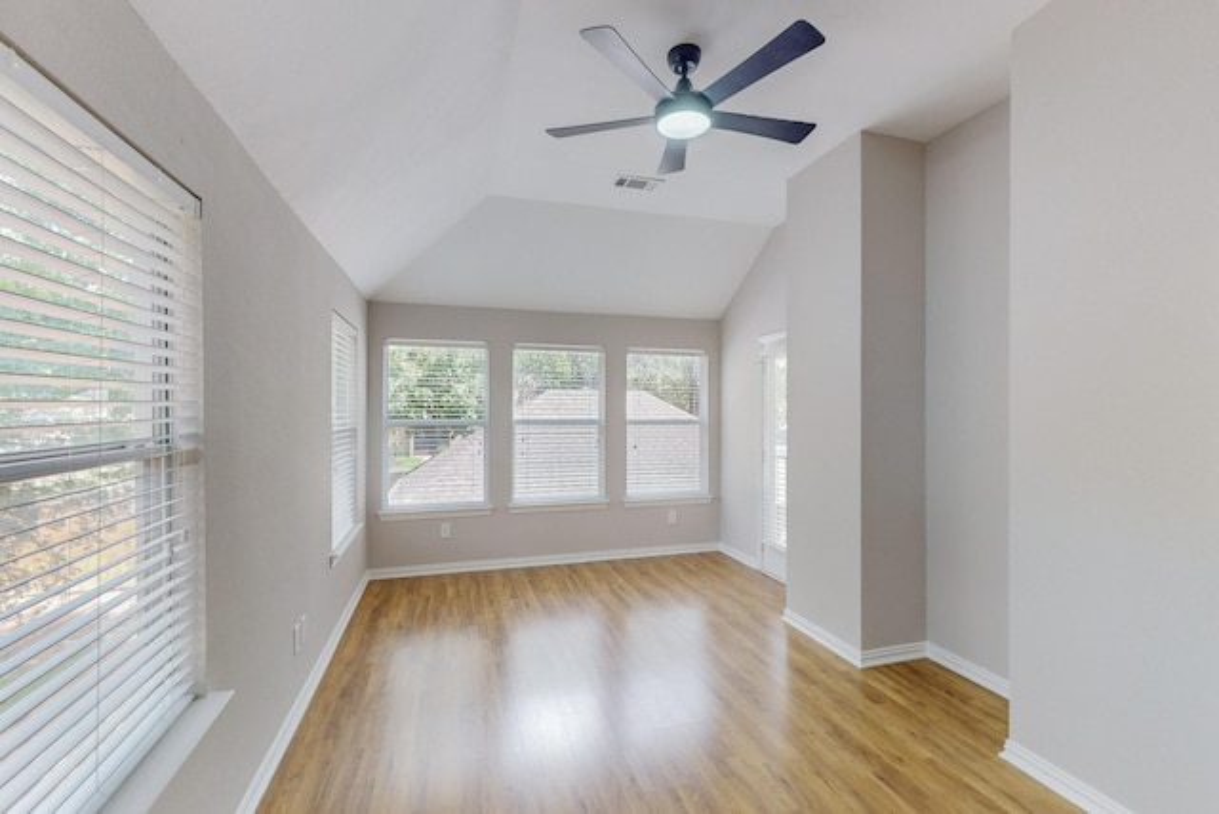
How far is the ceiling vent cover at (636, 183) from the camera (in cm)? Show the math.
Opposite edges: (614, 182), (660, 184)
Physical size ≈ 31.9 cm
Apparent size = √((660 - 614)² + (184 - 182)²) = 46 px
Focal length ≈ 540 px
Distance from the camera = focal length × physical size / apparent size = 540 × 31.9 / 46 = 374.5 cm
